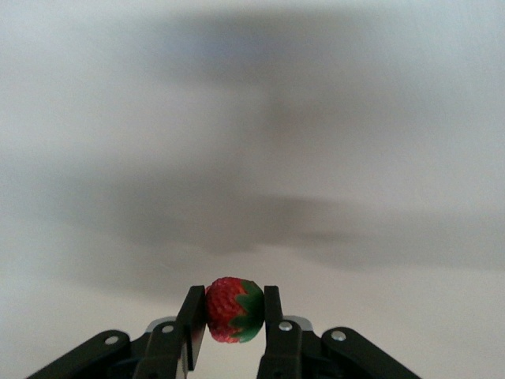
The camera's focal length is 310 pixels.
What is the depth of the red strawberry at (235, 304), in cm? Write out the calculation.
Actual size: about 2.9 cm
Edges: (235, 278), (235, 342)
Size in the image = 342 - 278 = 64 px
Distance from the camera = focal length * actual size / size in the image = 310 * 2.9 / 64 = 14.0 cm
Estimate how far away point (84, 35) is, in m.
0.180
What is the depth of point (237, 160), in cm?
19.4
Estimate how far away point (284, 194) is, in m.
0.198
